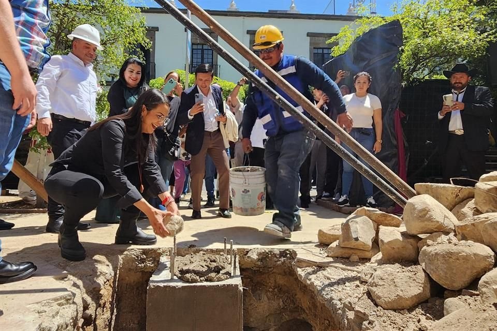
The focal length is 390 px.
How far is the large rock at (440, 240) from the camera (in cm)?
218.8
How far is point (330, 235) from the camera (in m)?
3.055
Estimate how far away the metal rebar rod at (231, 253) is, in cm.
278.7
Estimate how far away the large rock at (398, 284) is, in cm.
195.1
